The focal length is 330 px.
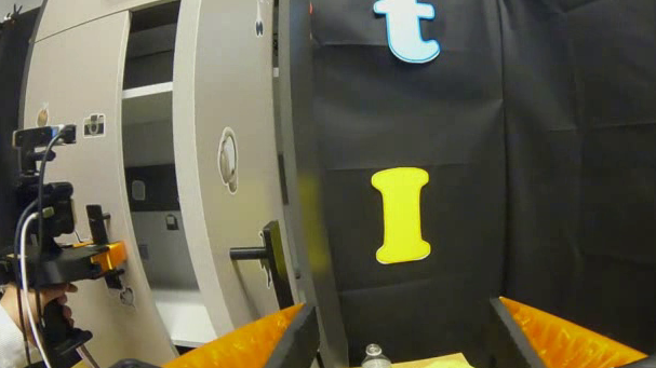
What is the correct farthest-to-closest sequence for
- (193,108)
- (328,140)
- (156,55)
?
(328,140) > (156,55) > (193,108)

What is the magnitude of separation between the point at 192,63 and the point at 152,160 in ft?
1.733

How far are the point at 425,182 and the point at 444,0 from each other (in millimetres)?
586

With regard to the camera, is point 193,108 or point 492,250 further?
point 492,250

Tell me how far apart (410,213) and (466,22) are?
2.035ft

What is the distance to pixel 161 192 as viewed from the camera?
61.0 cm

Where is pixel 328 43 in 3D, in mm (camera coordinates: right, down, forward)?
(-14, -377, 716)

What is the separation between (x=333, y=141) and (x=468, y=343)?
856 mm

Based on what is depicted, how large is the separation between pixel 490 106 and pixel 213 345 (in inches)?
34.70

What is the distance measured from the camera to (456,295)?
856 millimetres

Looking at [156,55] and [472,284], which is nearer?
[156,55]

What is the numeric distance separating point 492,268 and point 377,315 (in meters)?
0.374

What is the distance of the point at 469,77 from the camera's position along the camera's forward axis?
29.97 inches

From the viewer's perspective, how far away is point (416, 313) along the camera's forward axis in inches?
33.86

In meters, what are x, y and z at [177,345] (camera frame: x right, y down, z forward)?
(-0.262, 0.293, 0.410)

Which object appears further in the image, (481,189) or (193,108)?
(481,189)

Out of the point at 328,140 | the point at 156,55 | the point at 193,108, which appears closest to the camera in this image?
the point at 193,108

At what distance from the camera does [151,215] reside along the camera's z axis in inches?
24.12

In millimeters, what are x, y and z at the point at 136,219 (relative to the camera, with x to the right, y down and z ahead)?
(-431, 92, 613)

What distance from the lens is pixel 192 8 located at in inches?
6.02

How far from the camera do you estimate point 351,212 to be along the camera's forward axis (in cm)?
79.9

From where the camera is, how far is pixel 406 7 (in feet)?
2.361

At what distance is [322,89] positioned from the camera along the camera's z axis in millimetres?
736
